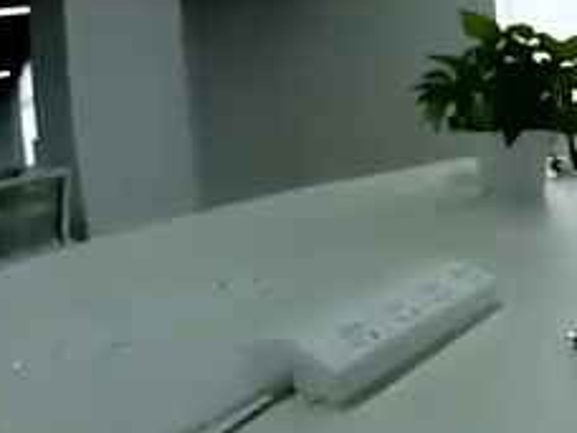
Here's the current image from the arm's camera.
width (the white power strip) (centimetres): 5.2
front-most of the potted plant, the white power strip: white power strip
